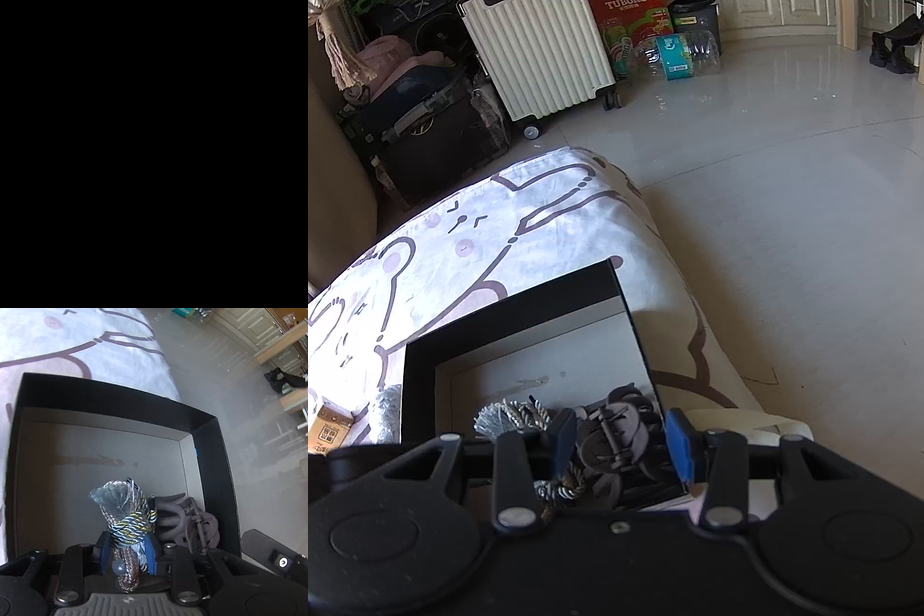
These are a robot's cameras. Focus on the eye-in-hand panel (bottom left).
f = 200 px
0.088 metres — is the black open box at (x=213, y=459) closer than that to the camera?
(1) No
(2) Yes
(1)
1.1 metres — is pixel (x=272, y=484) closer than that to the camera?
(1) No
(2) Yes
(2)
1 metre — is pixel (x=248, y=361) closer than that to the camera?
(1) Yes
(2) No
(2)
0.1 metres — is pixel (x=30, y=562) closer than that to the camera?
(1) No
(2) Yes
(2)
